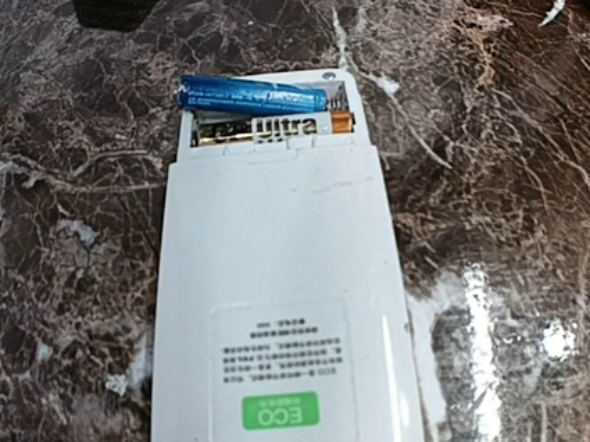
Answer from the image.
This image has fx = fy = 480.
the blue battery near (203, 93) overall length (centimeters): 4.1
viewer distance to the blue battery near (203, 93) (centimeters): 12.5
